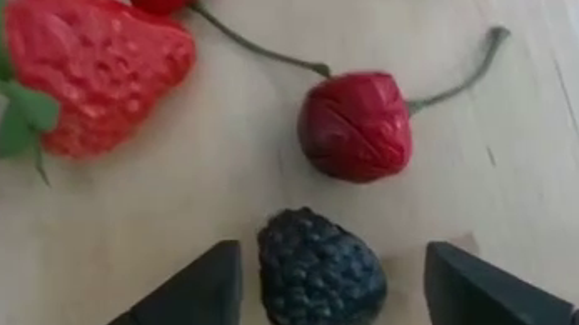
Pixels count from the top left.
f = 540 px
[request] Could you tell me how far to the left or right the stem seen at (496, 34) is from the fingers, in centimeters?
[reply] 3.4 right
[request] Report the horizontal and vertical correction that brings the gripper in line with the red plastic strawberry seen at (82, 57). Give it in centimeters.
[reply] 4.6 left, 4.3 up
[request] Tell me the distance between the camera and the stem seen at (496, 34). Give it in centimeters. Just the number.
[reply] 11.9
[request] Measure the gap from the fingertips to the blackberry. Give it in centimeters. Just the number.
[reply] 1.0
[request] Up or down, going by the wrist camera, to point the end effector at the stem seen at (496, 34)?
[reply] up
